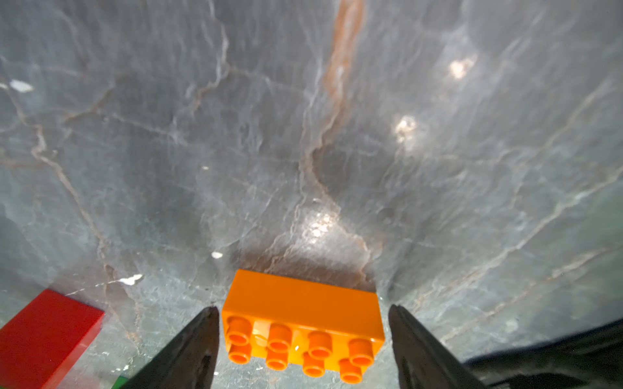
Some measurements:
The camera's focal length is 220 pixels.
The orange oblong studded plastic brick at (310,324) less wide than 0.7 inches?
no

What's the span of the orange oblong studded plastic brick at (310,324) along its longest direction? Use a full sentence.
The overall length of the orange oblong studded plastic brick at (310,324) works out to 2.4 inches.

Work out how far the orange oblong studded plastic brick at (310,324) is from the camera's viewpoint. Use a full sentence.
In camera coordinates, the orange oblong studded plastic brick at (310,324) has a depth of 3.3 inches.

